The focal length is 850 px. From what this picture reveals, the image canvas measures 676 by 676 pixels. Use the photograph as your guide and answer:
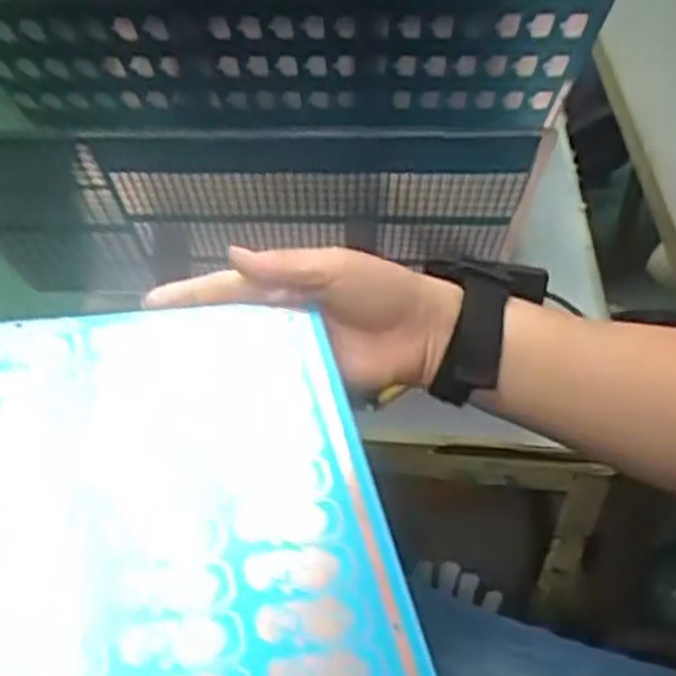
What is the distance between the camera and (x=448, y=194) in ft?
1.906

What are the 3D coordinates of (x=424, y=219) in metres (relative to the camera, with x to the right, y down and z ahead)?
(0.062, -0.085, 0.609)

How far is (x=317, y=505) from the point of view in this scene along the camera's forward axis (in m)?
0.356

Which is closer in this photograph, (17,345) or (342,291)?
(17,345)

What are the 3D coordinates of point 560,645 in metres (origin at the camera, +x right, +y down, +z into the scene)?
(0.145, 0.202, 0.555)

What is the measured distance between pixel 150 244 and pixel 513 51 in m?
0.301

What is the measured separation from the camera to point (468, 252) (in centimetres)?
65.6

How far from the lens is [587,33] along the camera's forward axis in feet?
1.939

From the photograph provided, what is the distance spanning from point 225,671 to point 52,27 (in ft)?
1.533

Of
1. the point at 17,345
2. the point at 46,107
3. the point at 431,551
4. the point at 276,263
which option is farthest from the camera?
the point at 431,551

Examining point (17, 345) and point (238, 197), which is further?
point (238, 197)

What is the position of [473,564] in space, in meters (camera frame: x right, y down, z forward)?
(0.148, 0.249, 0.926)

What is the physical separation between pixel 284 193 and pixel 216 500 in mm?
284

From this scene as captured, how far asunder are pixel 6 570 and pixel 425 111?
500 mm

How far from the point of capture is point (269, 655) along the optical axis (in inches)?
12.08

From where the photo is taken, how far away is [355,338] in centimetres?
45.0

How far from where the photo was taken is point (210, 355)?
39.3cm

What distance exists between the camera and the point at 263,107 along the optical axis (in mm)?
683

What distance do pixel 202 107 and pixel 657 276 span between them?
0.982 m

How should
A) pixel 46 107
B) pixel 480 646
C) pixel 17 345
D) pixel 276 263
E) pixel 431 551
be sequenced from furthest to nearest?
pixel 431 551 → pixel 46 107 → pixel 480 646 → pixel 276 263 → pixel 17 345

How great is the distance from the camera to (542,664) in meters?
0.530

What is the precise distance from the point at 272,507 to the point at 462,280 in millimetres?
177

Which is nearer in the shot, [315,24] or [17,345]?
[17,345]
